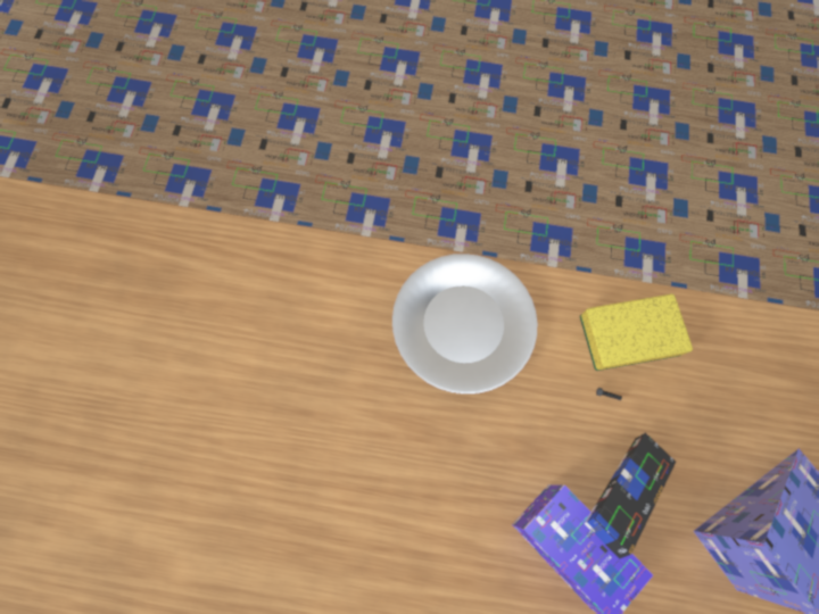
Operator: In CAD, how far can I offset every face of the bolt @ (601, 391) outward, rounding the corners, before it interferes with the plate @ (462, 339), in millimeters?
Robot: 82 millimeters
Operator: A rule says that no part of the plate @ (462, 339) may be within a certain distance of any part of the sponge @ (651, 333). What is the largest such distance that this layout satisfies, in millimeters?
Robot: 53 millimeters
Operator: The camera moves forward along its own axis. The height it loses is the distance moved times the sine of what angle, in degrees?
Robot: 73°
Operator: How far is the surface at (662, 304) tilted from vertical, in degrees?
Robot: 90°
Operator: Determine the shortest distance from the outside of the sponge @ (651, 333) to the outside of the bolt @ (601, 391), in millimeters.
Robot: 19 millimeters
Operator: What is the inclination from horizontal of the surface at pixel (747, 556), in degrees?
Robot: 90°
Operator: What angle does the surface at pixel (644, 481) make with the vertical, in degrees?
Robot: 61°
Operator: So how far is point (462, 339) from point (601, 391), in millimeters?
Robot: 159 millimeters
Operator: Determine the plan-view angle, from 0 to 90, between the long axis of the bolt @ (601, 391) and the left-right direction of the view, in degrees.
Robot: 17°
